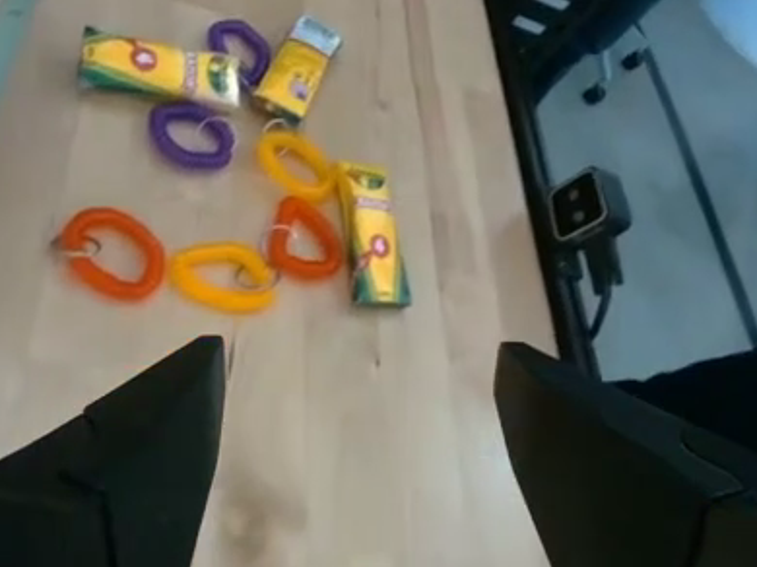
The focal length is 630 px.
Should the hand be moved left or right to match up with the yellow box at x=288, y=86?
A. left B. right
A.
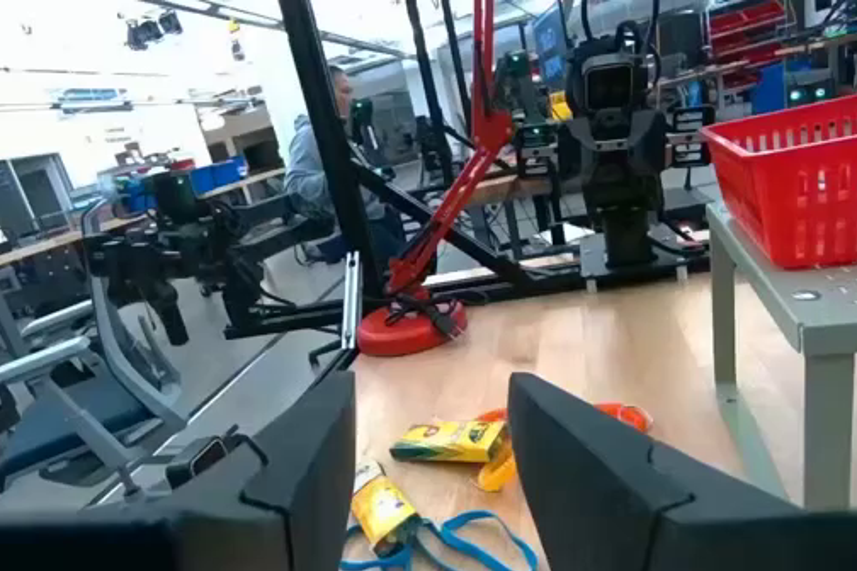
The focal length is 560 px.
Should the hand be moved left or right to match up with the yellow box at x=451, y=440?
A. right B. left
A.
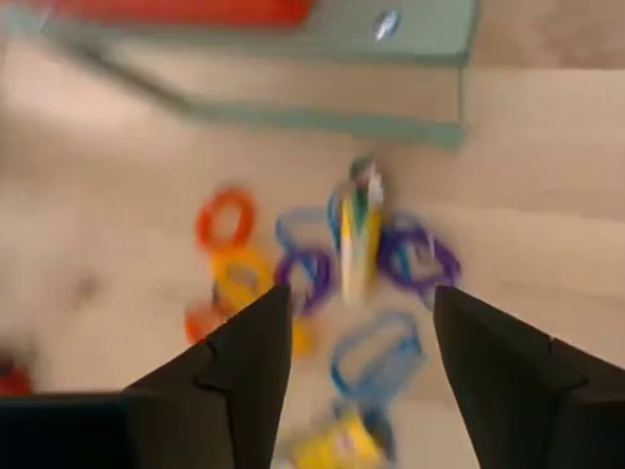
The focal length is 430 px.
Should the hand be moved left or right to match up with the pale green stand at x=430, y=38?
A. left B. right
B.
